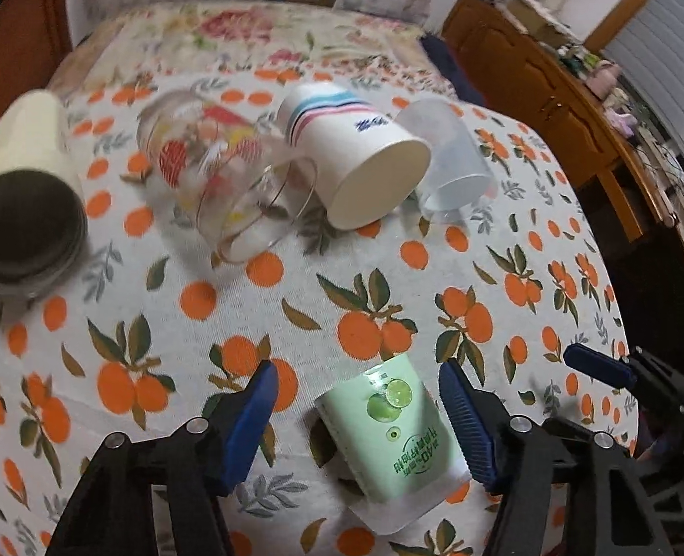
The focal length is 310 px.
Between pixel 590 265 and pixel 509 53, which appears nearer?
pixel 590 265

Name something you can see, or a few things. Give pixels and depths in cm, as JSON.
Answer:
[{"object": "green lime-print cup", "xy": [392, 426], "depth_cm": 10.7}]

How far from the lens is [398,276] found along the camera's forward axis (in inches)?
7.50

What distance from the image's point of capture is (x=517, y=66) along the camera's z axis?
1099mm

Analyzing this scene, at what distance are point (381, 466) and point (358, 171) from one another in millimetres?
130

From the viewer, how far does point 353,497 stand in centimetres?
13.3

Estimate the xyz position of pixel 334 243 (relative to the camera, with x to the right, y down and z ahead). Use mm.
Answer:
(-5, -21, 187)

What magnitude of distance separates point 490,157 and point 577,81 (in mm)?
1477

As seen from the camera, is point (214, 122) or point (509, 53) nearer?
point (214, 122)

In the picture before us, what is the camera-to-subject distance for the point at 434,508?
138 mm

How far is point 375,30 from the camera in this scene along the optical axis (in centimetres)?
91.7

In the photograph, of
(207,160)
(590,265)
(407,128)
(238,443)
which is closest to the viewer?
(238,443)

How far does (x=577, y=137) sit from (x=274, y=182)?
4.522 ft

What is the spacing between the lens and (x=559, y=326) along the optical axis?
21.7cm

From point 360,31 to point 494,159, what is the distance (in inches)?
40.05

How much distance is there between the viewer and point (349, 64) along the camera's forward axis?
720mm

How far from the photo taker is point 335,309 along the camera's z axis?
0.562ft

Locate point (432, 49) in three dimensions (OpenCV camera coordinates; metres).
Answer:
(0.353, -0.950, 0.960)
